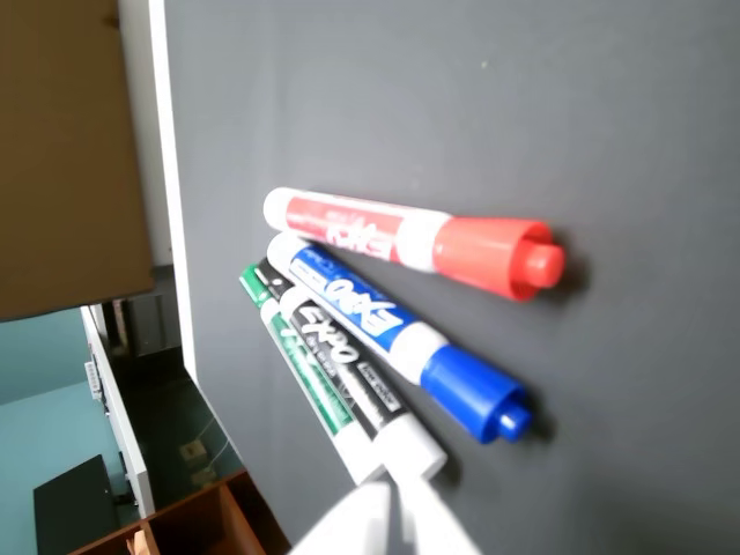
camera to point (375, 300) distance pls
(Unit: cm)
It's 12.4 centimeters away.
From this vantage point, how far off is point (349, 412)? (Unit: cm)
It's 13.9 centimeters away.
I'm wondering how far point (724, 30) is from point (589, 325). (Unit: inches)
Straight line: 2.1 inches.
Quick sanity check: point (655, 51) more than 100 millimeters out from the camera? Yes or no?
no
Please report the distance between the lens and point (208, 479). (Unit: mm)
Its depth is about 1368 millimeters.
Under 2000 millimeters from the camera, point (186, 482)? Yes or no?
yes
